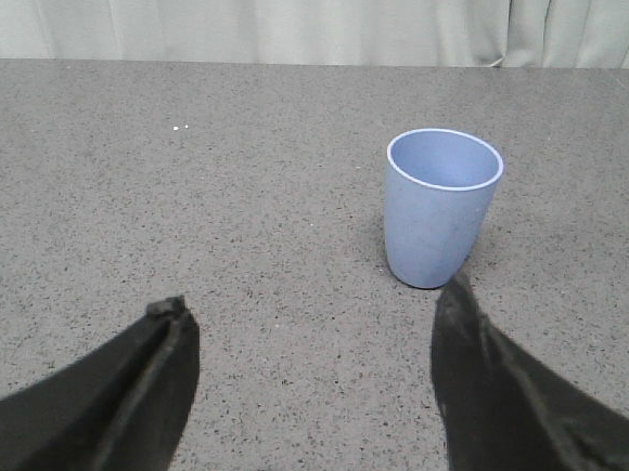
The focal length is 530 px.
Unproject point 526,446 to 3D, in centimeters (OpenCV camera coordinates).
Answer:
(3.0, 3.0, 7.6)

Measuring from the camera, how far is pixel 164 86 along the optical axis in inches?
26.42

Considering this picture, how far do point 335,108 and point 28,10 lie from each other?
0.41 meters

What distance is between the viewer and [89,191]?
0.50 m

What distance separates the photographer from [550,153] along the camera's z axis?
1.874 feet

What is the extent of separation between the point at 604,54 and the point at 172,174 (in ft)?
2.04

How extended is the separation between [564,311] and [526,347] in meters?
0.05

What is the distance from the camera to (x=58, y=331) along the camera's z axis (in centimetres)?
37.5

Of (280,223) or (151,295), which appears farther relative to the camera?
(280,223)

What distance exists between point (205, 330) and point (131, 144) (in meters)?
0.27

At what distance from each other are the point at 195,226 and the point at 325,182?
135 millimetres

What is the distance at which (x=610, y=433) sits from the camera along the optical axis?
0.07 m

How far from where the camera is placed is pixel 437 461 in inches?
12.21

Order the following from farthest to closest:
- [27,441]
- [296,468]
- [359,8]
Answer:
1. [359,8]
2. [296,468]
3. [27,441]

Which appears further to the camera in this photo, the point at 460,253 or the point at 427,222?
the point at 460,253

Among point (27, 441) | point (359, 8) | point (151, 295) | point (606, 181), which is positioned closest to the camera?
point (27, 441)

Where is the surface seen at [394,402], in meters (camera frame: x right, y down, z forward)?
(0.050, 0.105, 0.339)

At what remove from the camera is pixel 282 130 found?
595mm

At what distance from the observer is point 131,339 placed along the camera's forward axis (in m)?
0.09

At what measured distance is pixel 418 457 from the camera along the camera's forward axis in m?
0.31

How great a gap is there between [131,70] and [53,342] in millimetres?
446

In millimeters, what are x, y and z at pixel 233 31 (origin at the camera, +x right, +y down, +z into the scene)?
(-107, -270, 702)

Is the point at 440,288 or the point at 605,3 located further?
the point at 605,3
